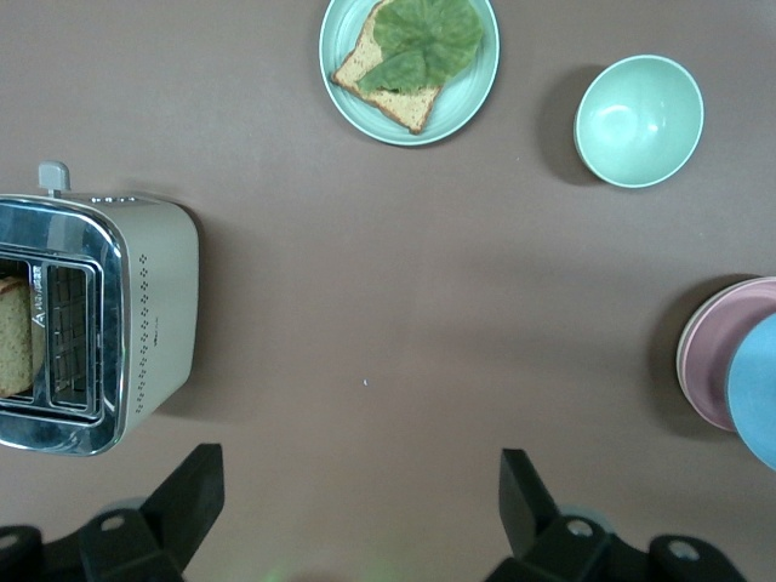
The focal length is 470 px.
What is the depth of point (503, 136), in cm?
55.3
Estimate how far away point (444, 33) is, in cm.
50.5
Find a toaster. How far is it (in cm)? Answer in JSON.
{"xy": [101, 269], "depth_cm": 42.0}
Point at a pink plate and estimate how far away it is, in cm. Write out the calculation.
Position in the image: (712, 334)
Opposite edges: (697, 412), (742, 282)
Apparent size = sqrt((742 - 697)**2 + (412 - 282)**2) = 138 px
Real size ~ 16.9 cm
Depth = focal length * real size / apparent size = 470 * 16.9 / 138 = 57.6 cm
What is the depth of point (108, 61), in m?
0.541
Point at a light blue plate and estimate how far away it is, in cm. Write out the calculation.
Position in the image: (753, 366)
Opposite edges: (751, 330), (751, 451)
Apparent size = 451 - 330 = 121 px
Real size ~ 13.5 cm
Depth = focal length * real size / apparent size = 470 * 13.5 / 121 = 52.4 cm
